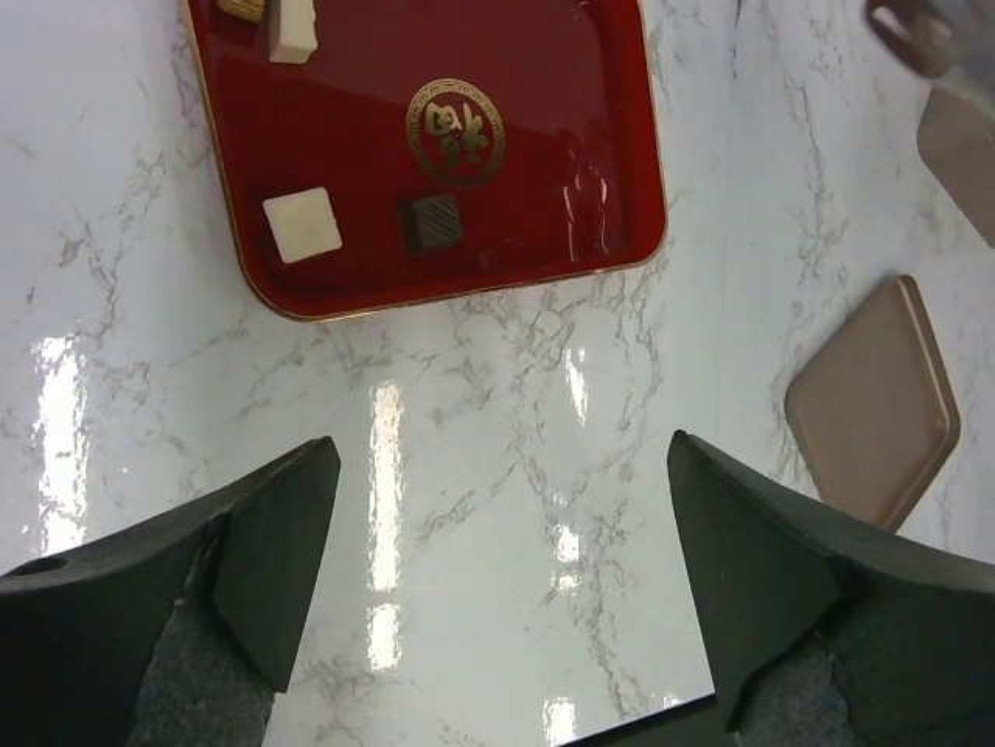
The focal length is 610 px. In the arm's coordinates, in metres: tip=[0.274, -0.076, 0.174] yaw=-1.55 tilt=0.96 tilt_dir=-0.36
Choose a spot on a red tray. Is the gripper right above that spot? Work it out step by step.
Red tray: at (544, 78)
Where the gripper would land: (341, 411)
Error right in the image ≈ 0.111 m
Error up in the image ≈ 0.182 m
Image right, in the arm's axes = (cos(yaw), sin(yaw)) = (cos(-1.55), sin(-1.55)) = (0.021, -1.000)
Image up, in the arm's axes = (-sin(yaw), cos(yaw)) = (1.000, 0.021)
Move = error right * image right + error up * image up = 0.111 * (0.021, -1.000) + 0.182 * (1.000, 0.021) = (0.184, -0.107) m
Goal = tip + move = (0.274, -0.076) + (0.184, -0.107) = (0.458, -0.183) m
Distance to move = sqrt(0.184^2 + (-0.107)^2) = 0.213 m
Lined up (within 0.02 m)? 0.213 >= 0.02, so no
